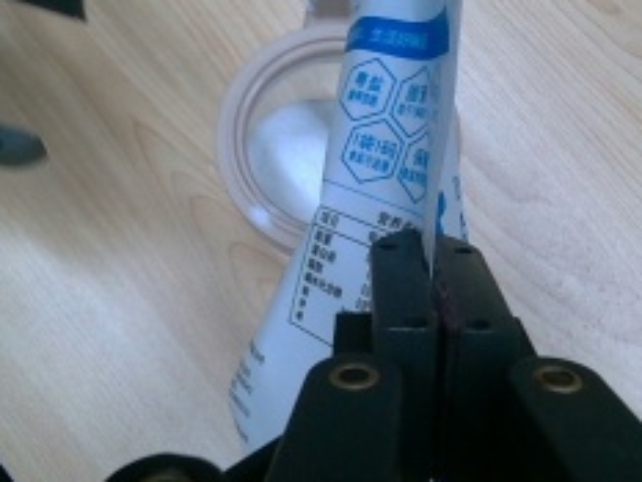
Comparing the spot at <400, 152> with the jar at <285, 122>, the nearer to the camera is the spot at <400, 152>.
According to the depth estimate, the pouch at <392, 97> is 123 millimetres from the camera.
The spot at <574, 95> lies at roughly 287 millimetres from the camera.
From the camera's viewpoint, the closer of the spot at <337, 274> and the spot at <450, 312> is the spot at <450, 312>.
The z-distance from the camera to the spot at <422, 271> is 99 millimetres.
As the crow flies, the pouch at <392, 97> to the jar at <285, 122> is 91 millimetres.
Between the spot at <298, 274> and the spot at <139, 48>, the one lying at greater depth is the spot at <139, 48>.
